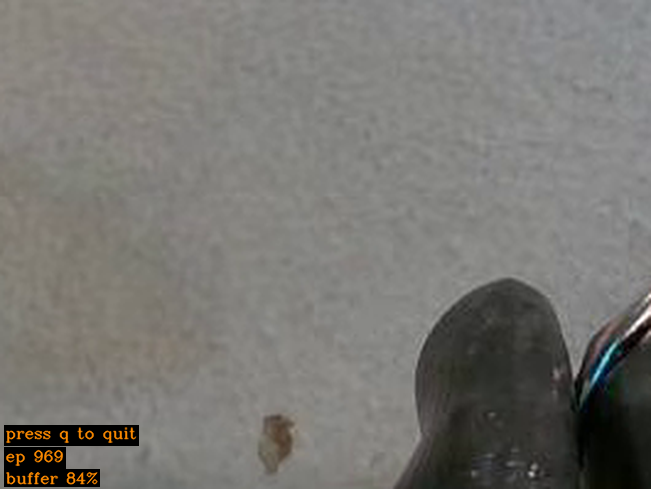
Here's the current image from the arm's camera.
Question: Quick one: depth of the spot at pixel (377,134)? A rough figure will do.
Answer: Roughly 0.18 m

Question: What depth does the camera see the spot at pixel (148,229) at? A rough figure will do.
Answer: Roughly 0.20 m

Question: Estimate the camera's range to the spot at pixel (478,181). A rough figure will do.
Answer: Roughly 0.17 m

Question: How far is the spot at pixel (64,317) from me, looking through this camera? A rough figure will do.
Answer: Roughly 0.20 m

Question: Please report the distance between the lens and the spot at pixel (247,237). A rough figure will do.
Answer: Roughly 0.19 m

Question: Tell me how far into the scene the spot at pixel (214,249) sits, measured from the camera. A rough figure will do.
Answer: Roughly 0.19 m

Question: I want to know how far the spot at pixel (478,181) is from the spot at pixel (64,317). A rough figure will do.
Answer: Roughly 0.09 m

